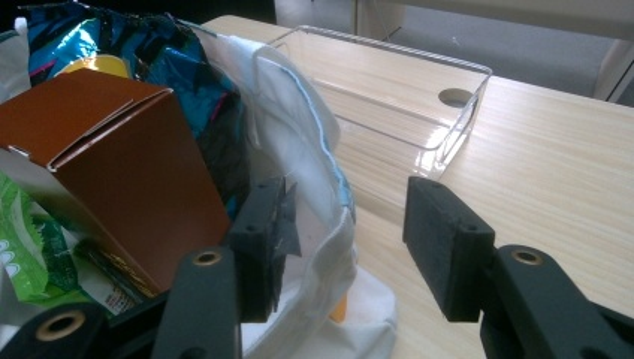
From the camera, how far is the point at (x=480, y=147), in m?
0.367 meters

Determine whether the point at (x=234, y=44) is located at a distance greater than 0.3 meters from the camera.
no

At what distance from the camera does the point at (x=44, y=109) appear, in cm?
11.5 centimeters

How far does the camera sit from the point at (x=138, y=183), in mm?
123 millimeters

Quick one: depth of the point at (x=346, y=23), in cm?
228.1 centimeters

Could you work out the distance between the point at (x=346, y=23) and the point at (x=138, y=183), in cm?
244.0 centimeters

